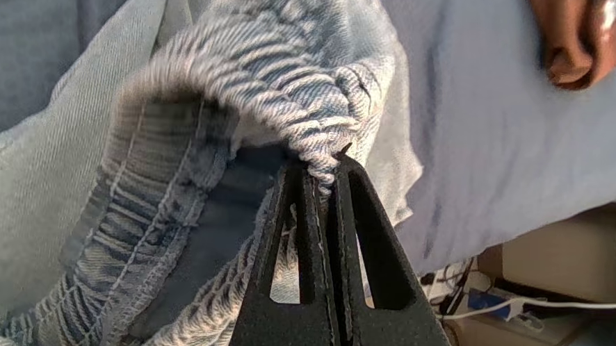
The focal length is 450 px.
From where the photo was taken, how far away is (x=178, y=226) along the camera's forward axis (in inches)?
7.25

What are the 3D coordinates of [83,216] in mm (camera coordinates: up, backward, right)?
(-21, -218, -112)

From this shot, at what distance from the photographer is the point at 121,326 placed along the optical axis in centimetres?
19.4

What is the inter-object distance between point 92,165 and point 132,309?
0.078 m

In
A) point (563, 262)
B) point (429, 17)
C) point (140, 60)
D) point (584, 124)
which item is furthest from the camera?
point (563, 262)

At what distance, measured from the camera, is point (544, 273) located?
1398 mm

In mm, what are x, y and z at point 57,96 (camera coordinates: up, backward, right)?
(39, -223, -127)

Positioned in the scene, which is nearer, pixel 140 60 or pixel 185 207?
pixel 185 207

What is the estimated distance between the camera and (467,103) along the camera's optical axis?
0.478m

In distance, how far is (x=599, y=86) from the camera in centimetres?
69.7

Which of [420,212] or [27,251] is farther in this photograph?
[420,212]

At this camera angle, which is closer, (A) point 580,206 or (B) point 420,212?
(B) point 420,212

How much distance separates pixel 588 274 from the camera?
128.8cm

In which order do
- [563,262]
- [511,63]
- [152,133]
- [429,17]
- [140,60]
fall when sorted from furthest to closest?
1. [563,262]
2. [511,63]
3. [429,17]
4. [140,60]
5. [152,133]

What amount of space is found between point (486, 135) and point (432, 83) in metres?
0.118

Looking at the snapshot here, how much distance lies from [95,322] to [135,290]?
2.9 cm

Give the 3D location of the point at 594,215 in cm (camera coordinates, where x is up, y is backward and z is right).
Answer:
(-11.2, -123.8, 75.8)

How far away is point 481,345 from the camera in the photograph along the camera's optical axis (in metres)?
1.469

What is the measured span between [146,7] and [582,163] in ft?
2.231

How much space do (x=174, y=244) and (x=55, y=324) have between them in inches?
2.99

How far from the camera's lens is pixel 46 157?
0.211 metres

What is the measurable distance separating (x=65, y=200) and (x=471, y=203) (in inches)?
16.89

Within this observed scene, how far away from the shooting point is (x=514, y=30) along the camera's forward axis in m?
0.532
